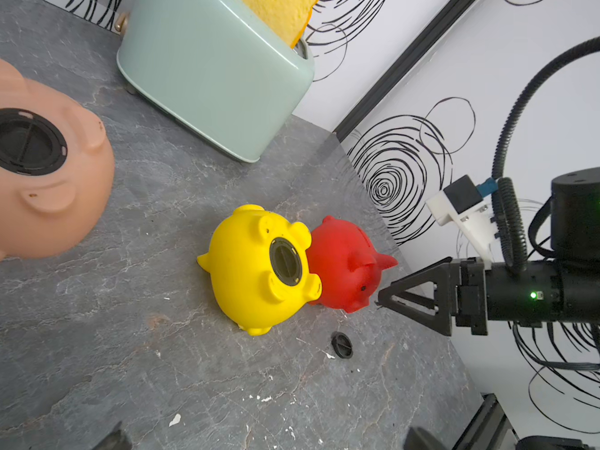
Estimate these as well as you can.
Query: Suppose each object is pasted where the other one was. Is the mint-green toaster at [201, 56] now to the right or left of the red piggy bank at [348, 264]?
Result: right
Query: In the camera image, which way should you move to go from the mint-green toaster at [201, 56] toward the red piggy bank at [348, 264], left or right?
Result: right
